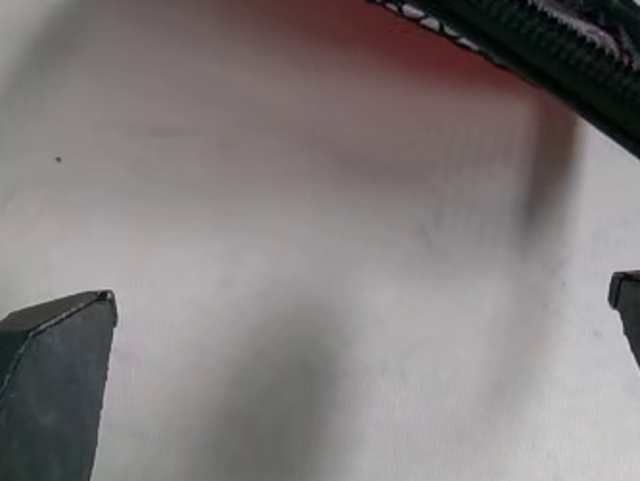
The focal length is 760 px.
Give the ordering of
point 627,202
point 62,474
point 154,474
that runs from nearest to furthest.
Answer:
1. point 62,474
2. point 154,474
3. point 627,202

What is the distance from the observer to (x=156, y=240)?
156 millimetres

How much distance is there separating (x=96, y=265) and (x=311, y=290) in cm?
4.4

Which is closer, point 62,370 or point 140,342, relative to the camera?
point 62,370

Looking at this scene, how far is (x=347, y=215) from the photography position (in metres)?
0.168

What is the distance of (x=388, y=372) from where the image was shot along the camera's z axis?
154 millimetres

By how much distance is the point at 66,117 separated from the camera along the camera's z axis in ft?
0.538

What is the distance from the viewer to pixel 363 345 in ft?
0.511

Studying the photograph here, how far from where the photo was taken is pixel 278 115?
175mm

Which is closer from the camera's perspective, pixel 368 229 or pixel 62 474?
pixel 62 474

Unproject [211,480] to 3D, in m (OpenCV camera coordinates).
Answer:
(-0.020, 0.044, 0.139)

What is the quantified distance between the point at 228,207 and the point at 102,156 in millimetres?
29

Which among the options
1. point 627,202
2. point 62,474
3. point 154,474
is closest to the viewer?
point 62,474

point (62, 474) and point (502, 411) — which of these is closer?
point (62, 474)

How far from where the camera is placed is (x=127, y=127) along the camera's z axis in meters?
0.166

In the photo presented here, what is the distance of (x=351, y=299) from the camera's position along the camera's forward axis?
0.524 feet

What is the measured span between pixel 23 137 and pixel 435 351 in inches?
3.85

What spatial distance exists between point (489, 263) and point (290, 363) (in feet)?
0.166

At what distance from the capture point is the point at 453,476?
14.7 centimetres

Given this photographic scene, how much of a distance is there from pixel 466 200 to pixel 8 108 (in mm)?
104

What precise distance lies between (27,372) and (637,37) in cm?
12.7

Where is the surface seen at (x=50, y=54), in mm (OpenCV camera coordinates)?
(-61, -42, 170)

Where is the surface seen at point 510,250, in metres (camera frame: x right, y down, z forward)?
(0.043, 0.002, 0.171)
